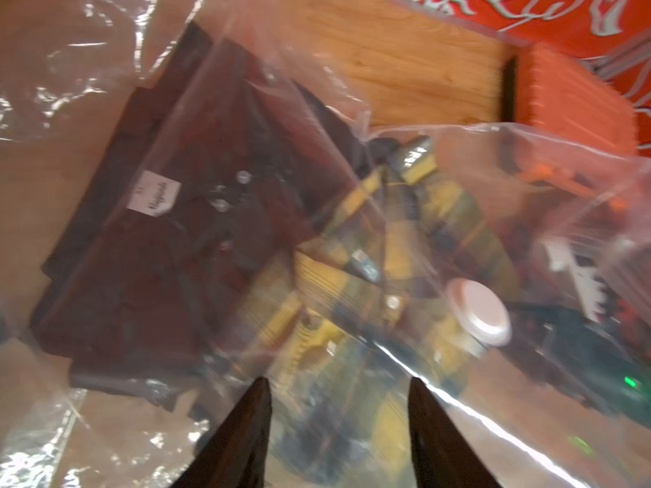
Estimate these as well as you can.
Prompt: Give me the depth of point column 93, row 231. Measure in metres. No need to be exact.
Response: 0.24 m.

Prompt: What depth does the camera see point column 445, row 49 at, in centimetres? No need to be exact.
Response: 41 cm.

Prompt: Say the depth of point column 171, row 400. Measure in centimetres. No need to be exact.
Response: 24 cm.

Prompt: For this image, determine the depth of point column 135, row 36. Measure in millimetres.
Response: 263 mm.

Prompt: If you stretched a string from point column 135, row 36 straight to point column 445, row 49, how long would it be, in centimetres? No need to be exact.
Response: 40 cm.

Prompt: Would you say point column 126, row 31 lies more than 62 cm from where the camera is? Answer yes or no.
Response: No.

